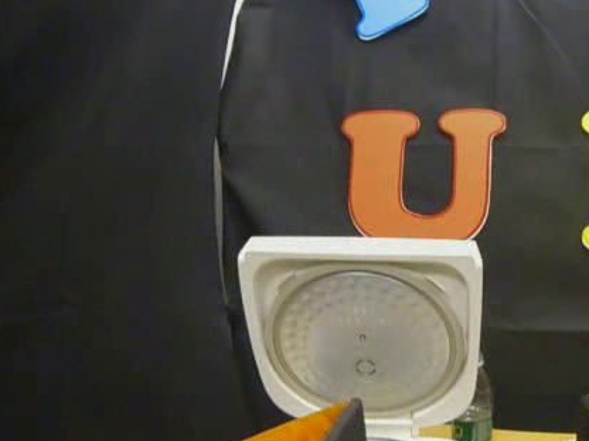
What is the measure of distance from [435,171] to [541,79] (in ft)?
0.894

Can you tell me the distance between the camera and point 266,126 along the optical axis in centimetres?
92.4

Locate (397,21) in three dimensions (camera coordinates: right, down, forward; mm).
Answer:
(173, -449, 810)

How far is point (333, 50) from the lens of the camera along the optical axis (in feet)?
2.881

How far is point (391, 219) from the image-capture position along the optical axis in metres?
0.802

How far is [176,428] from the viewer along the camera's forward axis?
0.833m

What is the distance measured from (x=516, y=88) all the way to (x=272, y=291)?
1.935 ft

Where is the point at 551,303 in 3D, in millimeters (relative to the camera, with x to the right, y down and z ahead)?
(421, 167, 659)

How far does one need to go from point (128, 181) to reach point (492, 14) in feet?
2.504

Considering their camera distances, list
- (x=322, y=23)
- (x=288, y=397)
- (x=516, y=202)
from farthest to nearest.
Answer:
(x=322, y=23) → (x=516, y=202) → (x=288, y=397)

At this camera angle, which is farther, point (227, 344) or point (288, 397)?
point (227, 344)

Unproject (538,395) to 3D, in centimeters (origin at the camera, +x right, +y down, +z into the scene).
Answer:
(40.2, 36.7, 66.5)

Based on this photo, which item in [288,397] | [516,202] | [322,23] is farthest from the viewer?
[322,23]

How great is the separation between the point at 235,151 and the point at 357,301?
2.003ft

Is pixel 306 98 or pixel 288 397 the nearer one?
pixel 288 397

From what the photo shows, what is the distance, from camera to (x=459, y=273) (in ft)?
1.246

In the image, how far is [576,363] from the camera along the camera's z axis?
0.631 m

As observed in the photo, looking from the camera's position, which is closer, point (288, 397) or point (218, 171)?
point (288, 397)

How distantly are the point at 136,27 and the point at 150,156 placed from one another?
27.9 centimetres

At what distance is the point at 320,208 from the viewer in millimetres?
868

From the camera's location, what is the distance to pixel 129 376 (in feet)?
2.570

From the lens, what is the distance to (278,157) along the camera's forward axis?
91.0cm

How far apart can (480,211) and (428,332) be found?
0.396 meters
